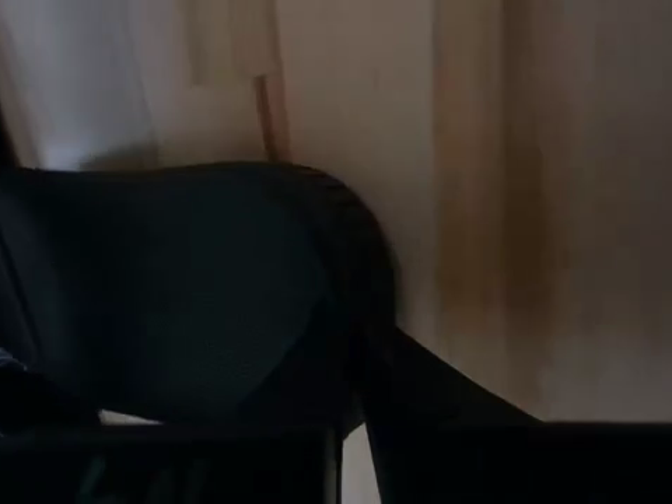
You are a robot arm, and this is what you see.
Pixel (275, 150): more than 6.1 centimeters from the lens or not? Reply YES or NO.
YES
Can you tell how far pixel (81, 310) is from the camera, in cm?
17.4 centimeters
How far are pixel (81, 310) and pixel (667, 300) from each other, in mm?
185 millimeters
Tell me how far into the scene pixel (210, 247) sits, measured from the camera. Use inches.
5.2 inches
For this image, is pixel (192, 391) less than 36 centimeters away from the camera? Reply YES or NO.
YES
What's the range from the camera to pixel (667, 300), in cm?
8.1 centimeters
